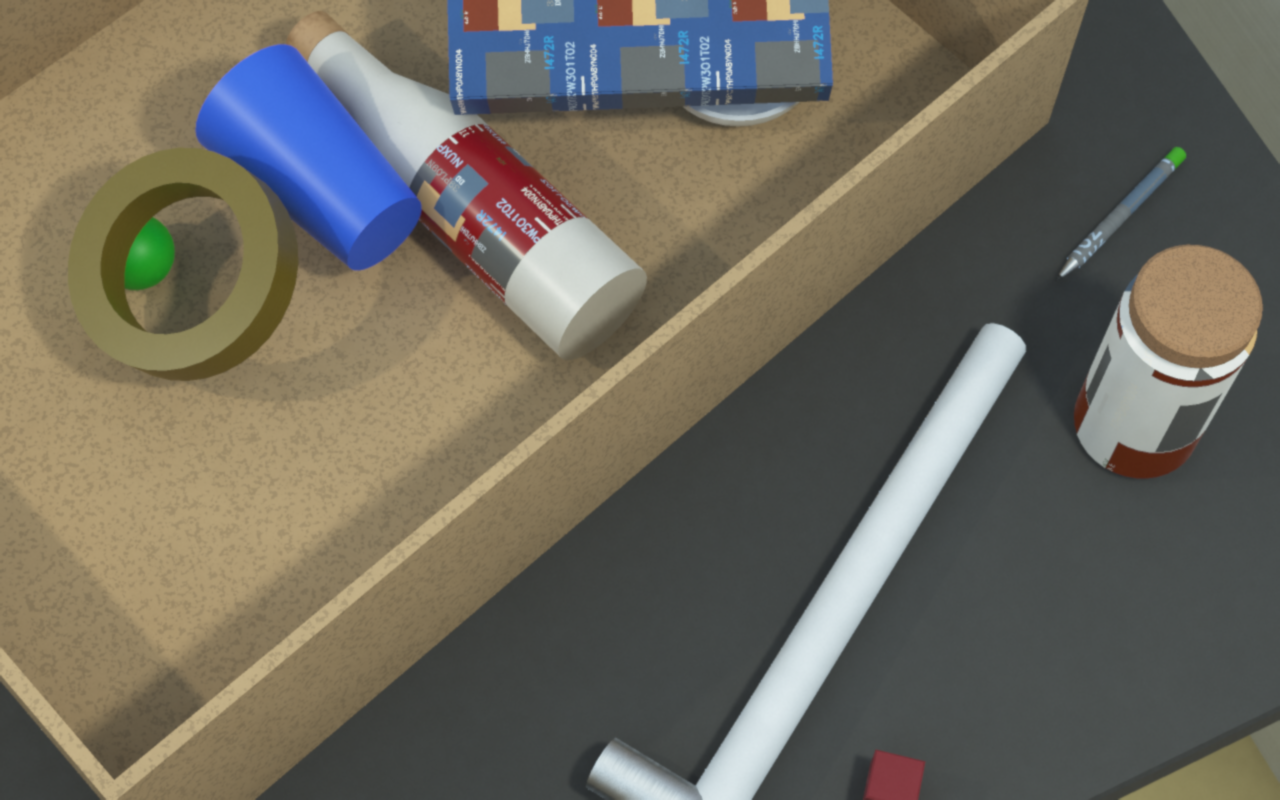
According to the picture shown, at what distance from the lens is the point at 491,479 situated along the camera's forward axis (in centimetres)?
94.4

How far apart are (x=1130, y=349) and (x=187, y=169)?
458 mm

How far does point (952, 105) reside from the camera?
3.393ft

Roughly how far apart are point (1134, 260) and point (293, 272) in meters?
0.436

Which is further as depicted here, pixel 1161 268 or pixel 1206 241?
pixel 1206 241

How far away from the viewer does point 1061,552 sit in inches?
41.79

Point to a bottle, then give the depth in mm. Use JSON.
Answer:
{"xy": [482, 198], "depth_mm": 1075}

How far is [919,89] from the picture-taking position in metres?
1.176

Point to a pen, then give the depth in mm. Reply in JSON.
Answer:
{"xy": [1123, 211], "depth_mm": 1138}

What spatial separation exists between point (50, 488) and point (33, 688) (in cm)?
18.7

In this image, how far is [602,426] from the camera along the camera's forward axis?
99.1 centimetres

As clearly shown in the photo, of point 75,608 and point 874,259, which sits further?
point 874,259

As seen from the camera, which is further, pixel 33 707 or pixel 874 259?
pixel 874 259

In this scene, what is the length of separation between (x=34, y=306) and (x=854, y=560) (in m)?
0.439

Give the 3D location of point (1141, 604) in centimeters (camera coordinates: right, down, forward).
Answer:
(24.3, 9.9, 105.0)

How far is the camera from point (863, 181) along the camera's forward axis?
1.017 meters

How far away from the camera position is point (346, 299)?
111.5 centimetres

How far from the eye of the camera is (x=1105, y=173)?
115.8 centimetres

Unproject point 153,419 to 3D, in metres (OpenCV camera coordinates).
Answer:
(-0.244, 0.010, 1.084)
